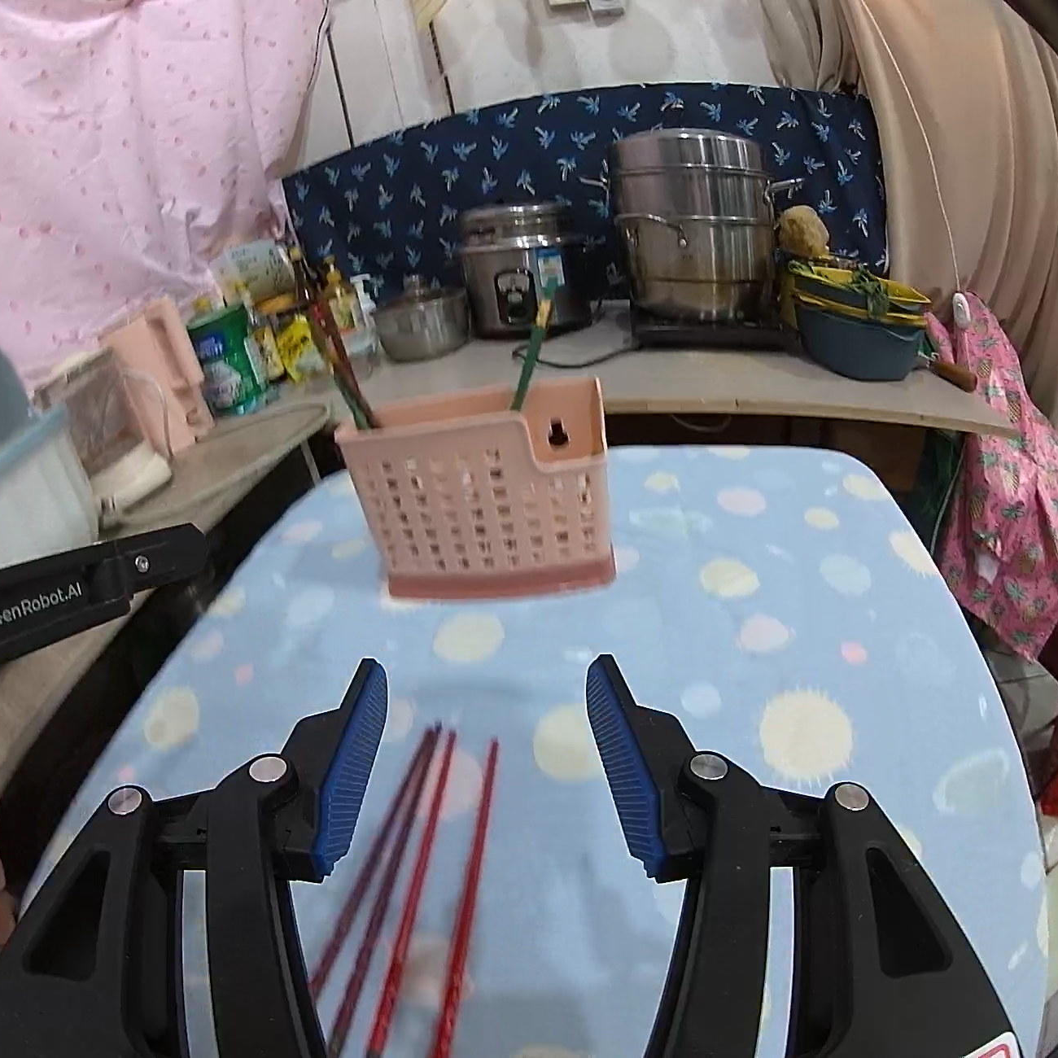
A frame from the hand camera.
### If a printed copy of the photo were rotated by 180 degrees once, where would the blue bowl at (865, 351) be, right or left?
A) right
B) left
B) left

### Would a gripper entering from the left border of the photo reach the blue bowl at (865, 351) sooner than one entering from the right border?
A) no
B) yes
A) no

